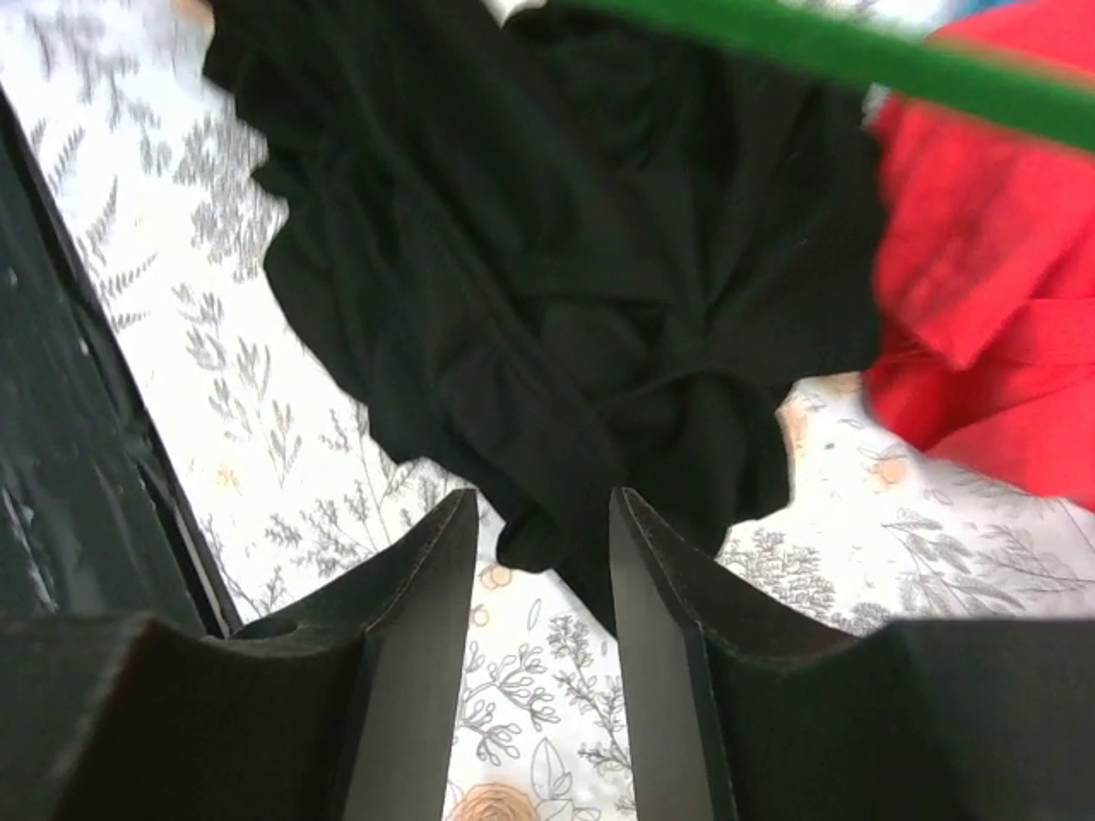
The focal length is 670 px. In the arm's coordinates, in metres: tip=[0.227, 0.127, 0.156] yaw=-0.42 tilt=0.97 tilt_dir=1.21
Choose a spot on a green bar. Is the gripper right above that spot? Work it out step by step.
Green bar: pixel (1005, 93)
Where the gripper would land: (565, 495)
Offset right in the image ≈ 0.085 m
Offset up in the image ≈ 0.073 m
Image right, in the arm's axes = (cos(yaw), sin(yaw)) = (cos(-0.42), sin(-0.42)) = (0.913, -0.408)
Image up, in the arm's axes = (-sin(yaw), cos(yaw)) = (0.408, 0.913)
Move = offset right × image right + offset up × image up = 0.085 × (0.913, -0.408) + 0.073 × (0.408, 0.913) = (0.107, 0.032) m
New position = tip + move = (0.227, 0.127) + (0.107, 0.032) = (0.334, 0.159) m
Length of the move = √(0.107² + 0.032²) = 0.112 m
Lined up (within 0.02 m)? 0.112 ≥ 0.02, so no
